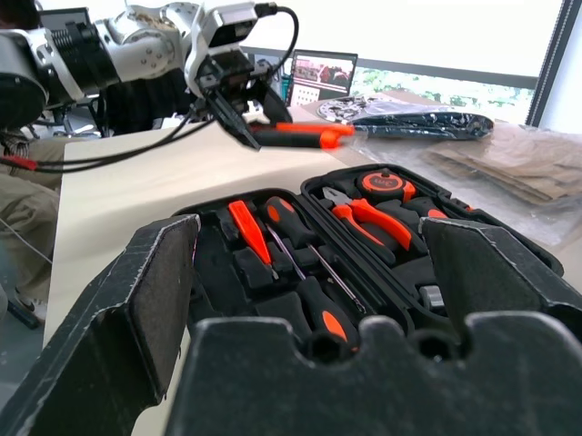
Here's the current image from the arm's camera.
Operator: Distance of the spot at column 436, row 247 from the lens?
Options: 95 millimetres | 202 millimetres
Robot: 95 millimetres
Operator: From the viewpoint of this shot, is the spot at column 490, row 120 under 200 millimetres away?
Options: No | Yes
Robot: No
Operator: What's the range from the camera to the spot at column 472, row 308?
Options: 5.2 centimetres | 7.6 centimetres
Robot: 7.6 centimetres
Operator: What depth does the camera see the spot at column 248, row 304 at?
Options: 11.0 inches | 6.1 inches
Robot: 11.0 inches
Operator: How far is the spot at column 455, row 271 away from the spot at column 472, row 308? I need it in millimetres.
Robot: 11 millimetres
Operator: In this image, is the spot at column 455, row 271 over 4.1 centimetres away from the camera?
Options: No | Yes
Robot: Yes
